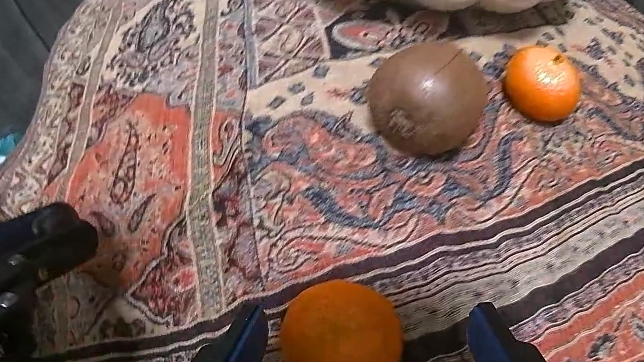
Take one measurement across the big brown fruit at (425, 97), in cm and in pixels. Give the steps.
Actual size ≈ 5.4 cm
Edges: (386, 58), (468, 139)
Size in the image = √((468 - 386)² + (139 - 58)²) = 115 px
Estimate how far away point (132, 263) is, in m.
0.157
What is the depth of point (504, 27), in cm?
23.5
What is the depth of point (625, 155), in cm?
18.7
